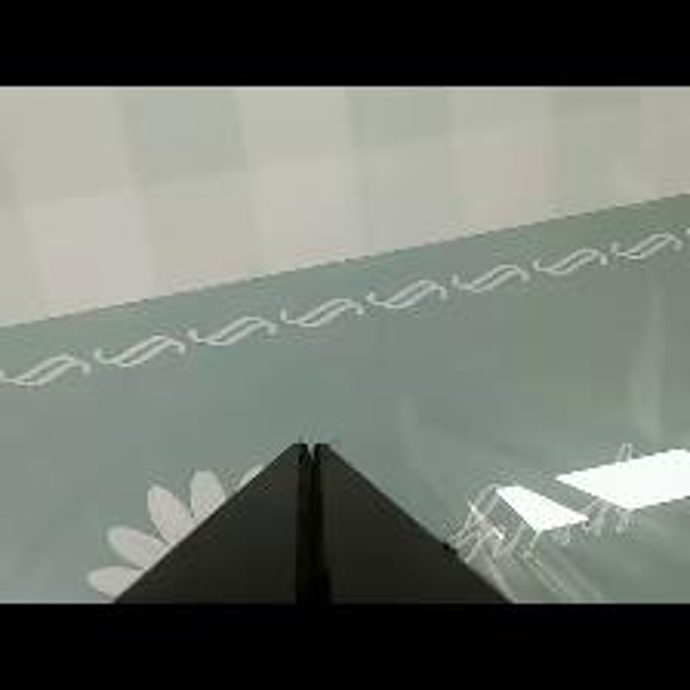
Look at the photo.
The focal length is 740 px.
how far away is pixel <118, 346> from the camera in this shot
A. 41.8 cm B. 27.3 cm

B

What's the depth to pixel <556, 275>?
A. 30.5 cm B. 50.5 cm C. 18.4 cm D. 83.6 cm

A

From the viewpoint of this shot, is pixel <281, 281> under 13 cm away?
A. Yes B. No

B

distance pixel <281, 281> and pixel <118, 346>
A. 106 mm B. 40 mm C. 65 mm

C

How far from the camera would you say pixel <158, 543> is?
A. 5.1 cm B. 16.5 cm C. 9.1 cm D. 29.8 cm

D

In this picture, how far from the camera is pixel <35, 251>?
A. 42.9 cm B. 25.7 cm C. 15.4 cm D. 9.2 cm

B

